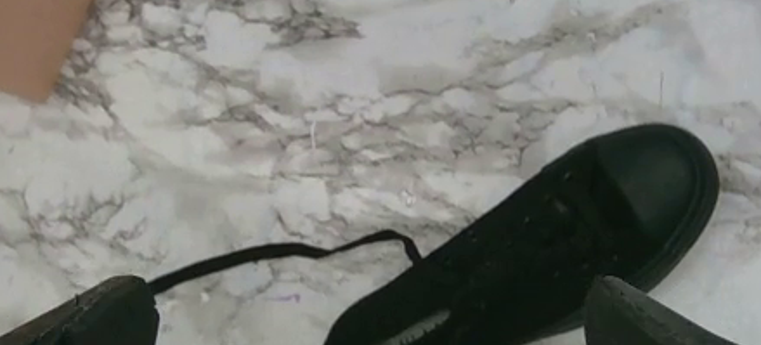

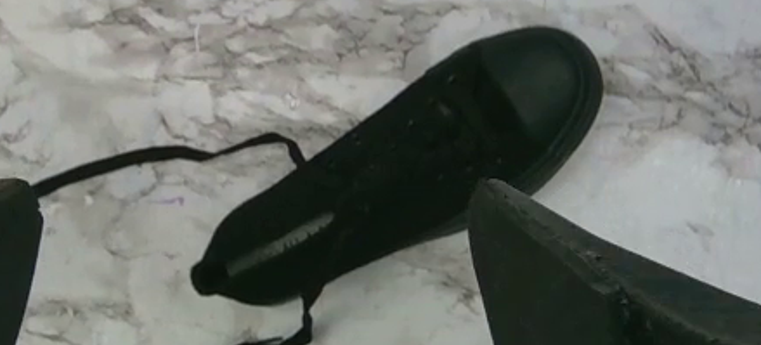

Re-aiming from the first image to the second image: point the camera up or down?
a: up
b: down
b
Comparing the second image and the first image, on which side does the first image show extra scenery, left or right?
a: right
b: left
b
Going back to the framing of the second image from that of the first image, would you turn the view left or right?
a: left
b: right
b
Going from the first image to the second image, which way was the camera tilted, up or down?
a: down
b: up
a
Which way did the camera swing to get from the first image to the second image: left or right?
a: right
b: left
a
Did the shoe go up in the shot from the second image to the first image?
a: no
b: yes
a
